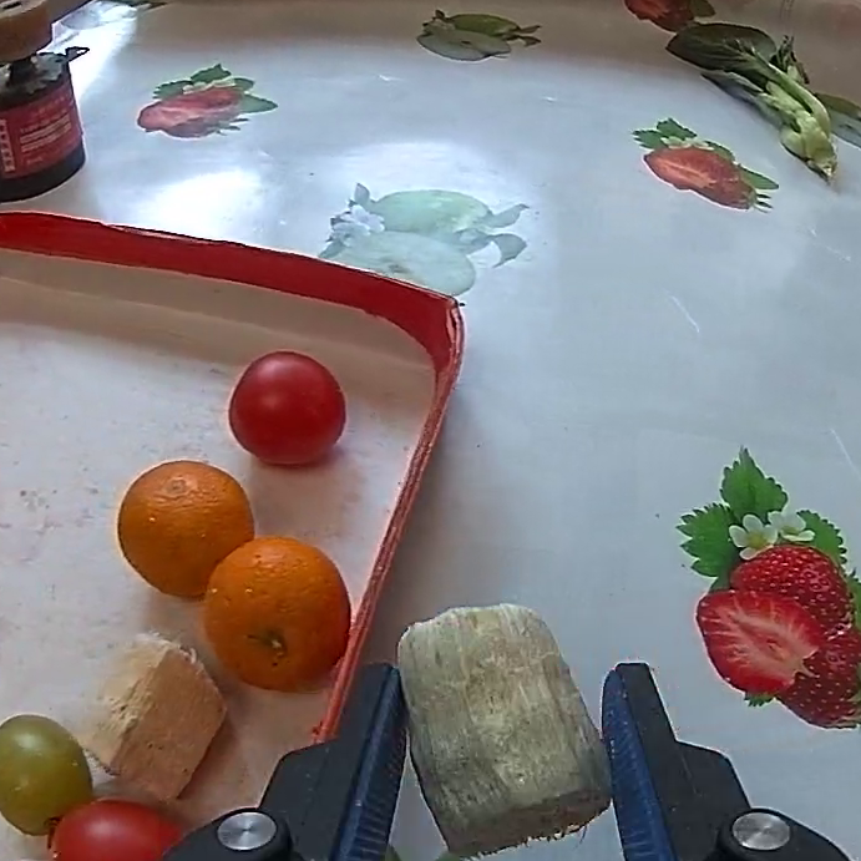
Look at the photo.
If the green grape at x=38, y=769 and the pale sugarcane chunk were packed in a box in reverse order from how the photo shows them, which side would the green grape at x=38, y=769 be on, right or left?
Right
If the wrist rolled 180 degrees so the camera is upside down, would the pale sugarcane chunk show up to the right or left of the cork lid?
Left
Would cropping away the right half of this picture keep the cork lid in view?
Yes
